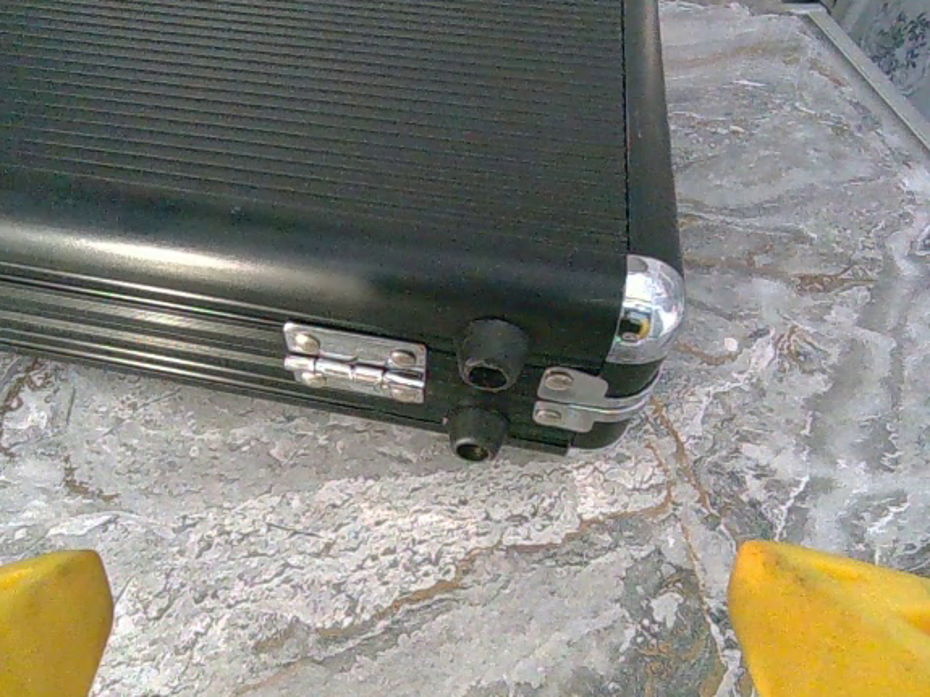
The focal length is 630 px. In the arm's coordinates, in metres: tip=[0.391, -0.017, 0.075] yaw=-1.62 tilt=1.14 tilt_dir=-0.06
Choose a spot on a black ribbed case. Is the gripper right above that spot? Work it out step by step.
Black ribbed case: pixel (301, 144)
Where the gripper would land: (418, 669)
Gap right in the image ≈ -0.026 m
Gap up in the image ≈ 0.093 m
Image right, in the arm's axes = (cos(yaw), sin(yaw)) = (cos(-1.62), sin(-1.62)) = (-0.049, -0.999)
Image up, in the arm's axes = (-sin(yaw), cos(yaw)) = (0.999, -0.049)
Move = gap right × image right + gap up × image up = -0.026 × (-0.049, -0.999) + 0.093 × (0.999, -0.049) = (0.094, 0.021) m
Target = tip + move = (0.391, -0.017) + (0.094, 0.021) = (0.485, 0.004) m
Length of the move = √(0.094² + 0.021²) = 0.096 m
Lined up (within 0.02 m)? 0.096 ≥ 0.02, so no
